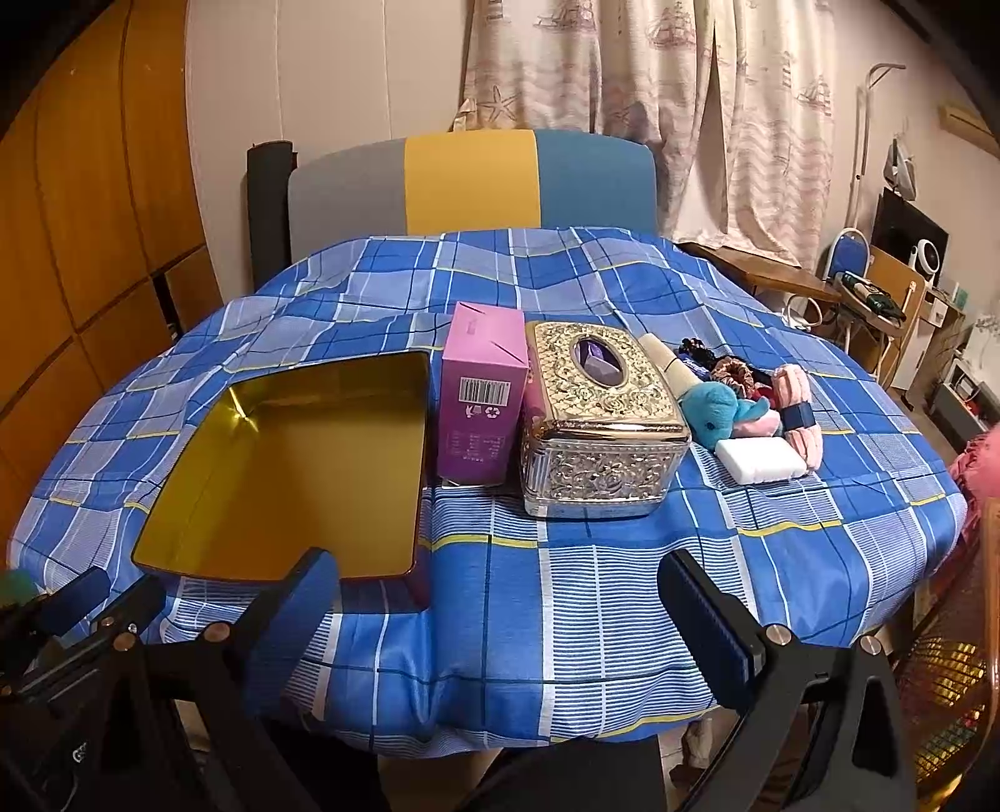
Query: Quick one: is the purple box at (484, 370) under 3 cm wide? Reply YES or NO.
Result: NO
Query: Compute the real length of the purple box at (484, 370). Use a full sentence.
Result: The longest measurement of the purple box at (484, 370) is around 15.2 cm.
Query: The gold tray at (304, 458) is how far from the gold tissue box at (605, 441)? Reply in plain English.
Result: Straight-line distance, the gold tissue box at (605, 441) to the gold tray at (304, 458): 29.9 cm.
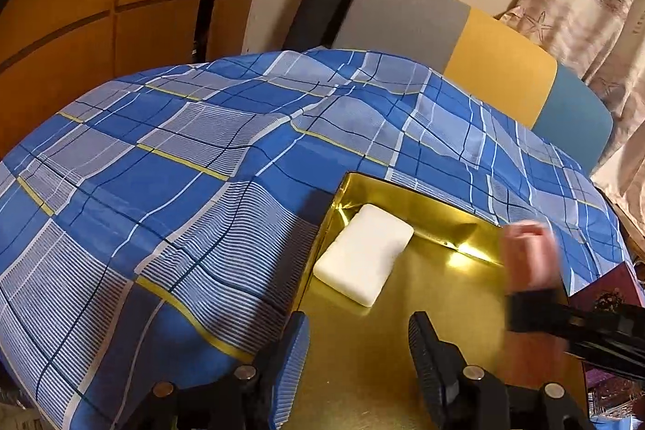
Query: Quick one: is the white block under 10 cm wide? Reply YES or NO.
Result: YES
